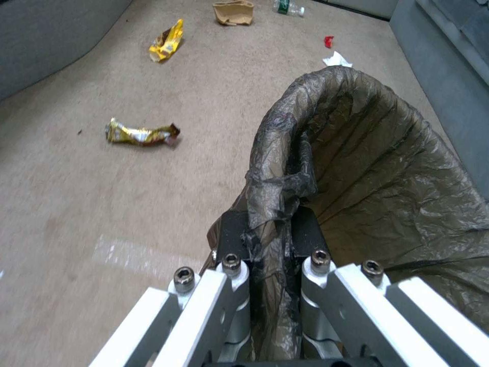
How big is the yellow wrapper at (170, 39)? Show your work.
True span ≈ 16.1 cm
Edge pixels: (151, 59), (182, 28)
Span in pixels = √((182 - 151)² + (59 - 28)²) = 44 px
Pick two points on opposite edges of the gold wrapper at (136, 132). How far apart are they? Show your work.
True span ≈ 17.7 cm
Edge pixels: (105, 129), (176, 136)
Span in pixels = √((176 - 105)² + (136 - 129)²) = 71 px
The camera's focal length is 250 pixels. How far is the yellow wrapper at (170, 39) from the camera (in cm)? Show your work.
Depth = focal length × true span / span in pixels = 250 × 16.1 / 44 = 91.5 cm
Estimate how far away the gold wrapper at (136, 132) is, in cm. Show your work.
Depth = focal length × true span / span in pixels = 250 × 17.7 / 71 = 62.3 cm
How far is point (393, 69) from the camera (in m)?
1.170
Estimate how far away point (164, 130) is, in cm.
66.2
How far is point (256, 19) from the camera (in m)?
1.217
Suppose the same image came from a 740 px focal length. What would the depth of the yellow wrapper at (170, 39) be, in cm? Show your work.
Depth = focal length × true span / span in pixels = 740 × 16.1 / 44 = 270.8 cm
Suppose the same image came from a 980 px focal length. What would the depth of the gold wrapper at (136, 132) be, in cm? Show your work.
Depth = focal length × true span / span in pixels = 980 × 17.7 / 71 = 244.3 cm
